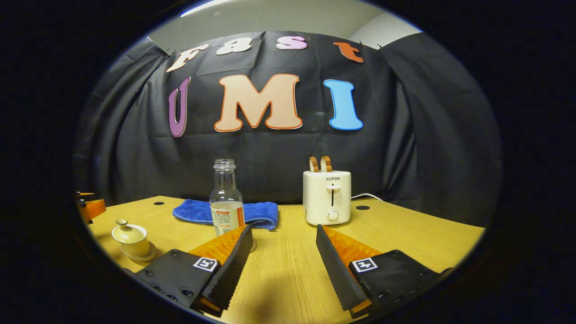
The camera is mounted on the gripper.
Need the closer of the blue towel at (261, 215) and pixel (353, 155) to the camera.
the blue towel at (261, 215)
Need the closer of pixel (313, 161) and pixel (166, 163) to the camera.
pixel (313, 161)
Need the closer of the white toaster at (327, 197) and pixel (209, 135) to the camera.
the white toaster at (327, 197)
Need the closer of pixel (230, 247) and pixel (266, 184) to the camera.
pixel (230, 247)
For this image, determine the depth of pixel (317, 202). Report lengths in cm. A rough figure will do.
35 cm
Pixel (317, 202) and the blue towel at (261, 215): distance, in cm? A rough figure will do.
16 cm
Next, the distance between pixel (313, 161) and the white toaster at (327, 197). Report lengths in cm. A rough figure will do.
14 cm
